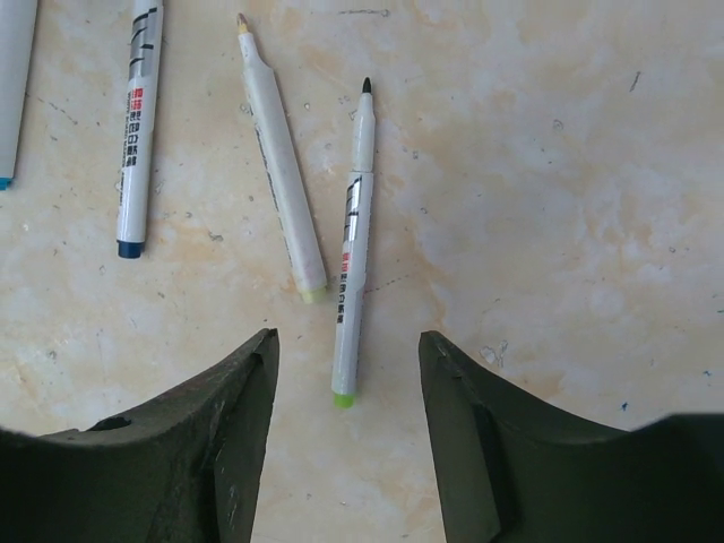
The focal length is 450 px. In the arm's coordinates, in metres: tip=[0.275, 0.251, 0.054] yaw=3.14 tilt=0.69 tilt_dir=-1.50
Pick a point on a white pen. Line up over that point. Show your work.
White pen: pixel (353, 277)
Going straight down, the gripper lands at: (356, 309)
Error right in the picture ≈ -0.002 m
Error up in the picture ≈ 0.014 m
Picture right, in the arm's axes = (cos(yaw), sin(yaw)) = (cos(3.14), sin(3.14)) = (-1.000, 0.002)
Picture up, in the arm's axes = (-sin(yaw), cos(yaw)) = (-0.002, -1.000)
Move = error right * picture right + error up * picture up = -0.002 * (-1.000, 0.002) + 0.014 * (-0.002, -1.000) = (0.002, -0.014) m
Goal = tip + move = (0.275, 0.251) + (0.002, -0.014) = (0.277, 0.237) m
Distance to move = sqrt(0.002^2 + (-0.014)^2) = 0.014 m
Already lined up (within 0.02 m)? 0.014 < 0.02, so yes
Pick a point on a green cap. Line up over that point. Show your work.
Green cap: pixel (343, 401)
Going straight down, the gripper lands at: (356, 309)
Error right in the picture ≈ -0.006 m
Error up in the picture ≈ -0.041 m
Picture right, in the arm's axes = (cos(yaw), sin(yaw)) = (cos(3.14), sin(3.14)) = (-1.000, 0.002)
Picture up, in the arm's axes = (-sin(yaw), cos(yaw)) = (-0.002, -1.000)
Move = error right * picture right + error up * picture up = -0.006 * (-1.000, 0.002) + (-0.041) * (-0.002, -1.000) = (0.006, 0.041) m
Goal = tip + move = (0.275, 0.251) + (0.006, 0.041) = (0.281, 0.292) m
Distance to move = sqrt(0.006^2 + 0.041^2) = 0.041 m
Already lined up (within 0.02 m)? 0.041 >= 0.02, so no
